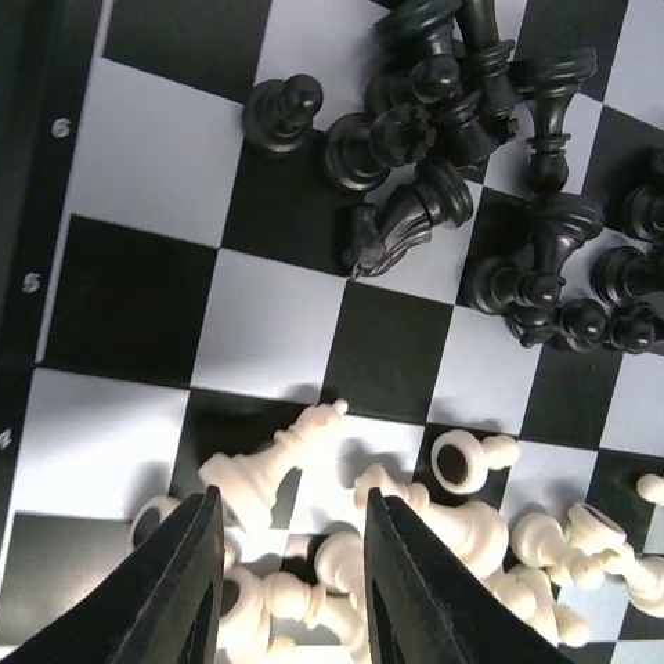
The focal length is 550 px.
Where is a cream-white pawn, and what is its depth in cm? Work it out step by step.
Location: (473, 529)
Opposite edges: (364, 472), (504, 553)
Span in pixels = √((504 - 364)² + (553 - 472)²) = 162 px
Actual span ≈ 4.1 cm
Distance = focal length · actual span / span in pixels = 550 · 4.1 / 162 = 13.9 cm
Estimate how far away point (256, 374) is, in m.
0.13
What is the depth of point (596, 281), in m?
0.15
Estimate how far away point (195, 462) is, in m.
0.13
